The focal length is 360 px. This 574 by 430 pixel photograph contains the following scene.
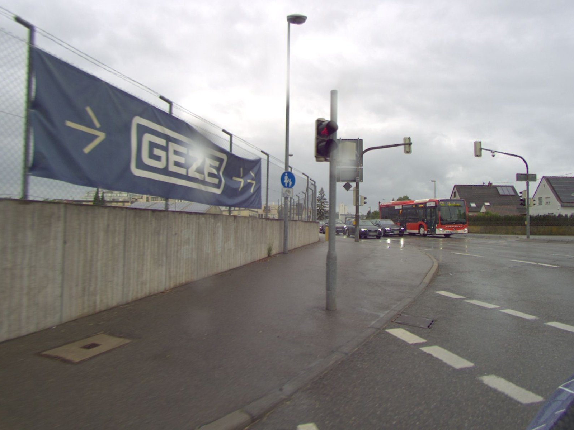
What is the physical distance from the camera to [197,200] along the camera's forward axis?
7330 mm

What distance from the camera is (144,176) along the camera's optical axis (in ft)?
19.1

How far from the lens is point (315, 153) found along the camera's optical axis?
5337 mm

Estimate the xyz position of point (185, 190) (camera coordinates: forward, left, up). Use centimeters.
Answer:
(687, 197, 46)

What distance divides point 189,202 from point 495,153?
23.5 metres

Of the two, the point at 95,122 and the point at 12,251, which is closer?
the point at 12,251

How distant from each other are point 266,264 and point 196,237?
8.62ft

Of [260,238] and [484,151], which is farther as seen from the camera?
[484,151]

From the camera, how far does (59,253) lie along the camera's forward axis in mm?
4289

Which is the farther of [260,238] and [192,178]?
[260,238]

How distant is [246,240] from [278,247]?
2.55m

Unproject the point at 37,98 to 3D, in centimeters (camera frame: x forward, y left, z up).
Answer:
(408, 289, 129)

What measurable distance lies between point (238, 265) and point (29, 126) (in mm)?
5584

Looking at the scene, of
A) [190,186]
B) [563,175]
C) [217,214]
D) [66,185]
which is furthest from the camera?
[563,175]

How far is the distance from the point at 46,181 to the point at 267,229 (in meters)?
6.91

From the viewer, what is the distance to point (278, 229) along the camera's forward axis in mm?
11745

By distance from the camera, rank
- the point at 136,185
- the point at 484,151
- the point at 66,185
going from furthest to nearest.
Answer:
the point at 484,151
the point at 136,185
the point at 66,185

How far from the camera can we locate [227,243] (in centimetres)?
836

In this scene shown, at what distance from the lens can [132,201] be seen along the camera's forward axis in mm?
5529

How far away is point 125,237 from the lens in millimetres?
5285

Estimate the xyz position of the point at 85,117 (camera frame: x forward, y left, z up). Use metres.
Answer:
(4.75, 2.71, 1.26)

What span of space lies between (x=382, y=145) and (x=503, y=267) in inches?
530

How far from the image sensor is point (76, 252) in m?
4.53
